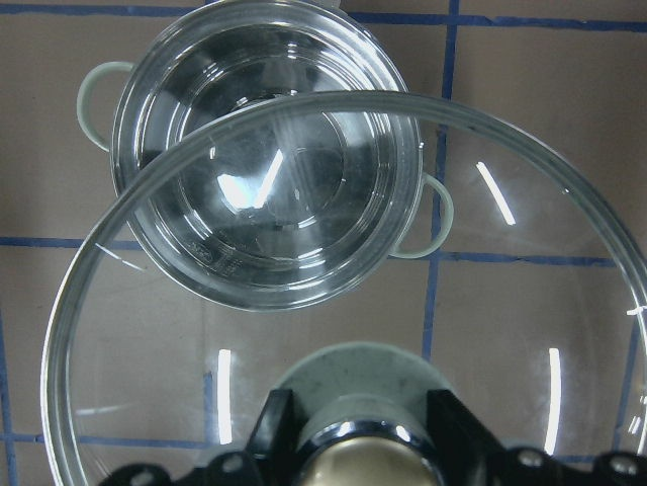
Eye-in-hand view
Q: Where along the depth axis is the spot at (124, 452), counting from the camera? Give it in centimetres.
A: 55.6cm.
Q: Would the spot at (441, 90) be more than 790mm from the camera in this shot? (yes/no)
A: No.
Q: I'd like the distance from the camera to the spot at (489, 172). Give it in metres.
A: 0.491m.
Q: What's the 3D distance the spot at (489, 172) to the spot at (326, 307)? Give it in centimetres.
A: 22.6cm.
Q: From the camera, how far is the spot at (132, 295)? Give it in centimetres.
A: 52.0cm.
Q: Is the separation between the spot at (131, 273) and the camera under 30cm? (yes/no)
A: No.
